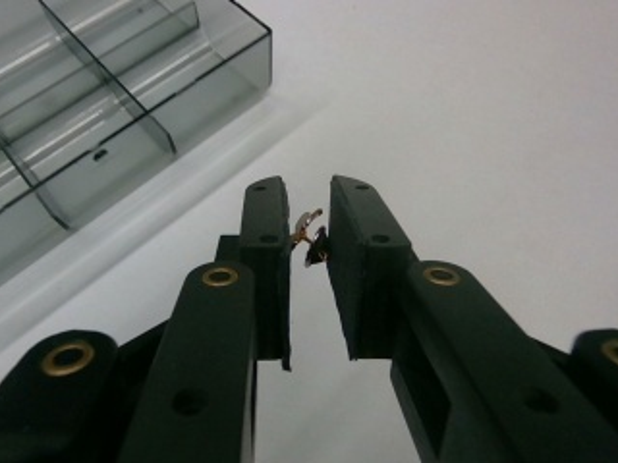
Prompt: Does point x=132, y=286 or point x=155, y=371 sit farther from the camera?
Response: Point x=132, y=286.

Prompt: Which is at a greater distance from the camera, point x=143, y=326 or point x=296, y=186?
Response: Point x=296, y=186.

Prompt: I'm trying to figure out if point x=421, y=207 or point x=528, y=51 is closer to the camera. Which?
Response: Point x=421, y=207.

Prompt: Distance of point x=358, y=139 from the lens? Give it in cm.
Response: 21.7 centimeters.

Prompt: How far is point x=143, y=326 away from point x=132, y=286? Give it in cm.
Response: 1.9 centimeters.

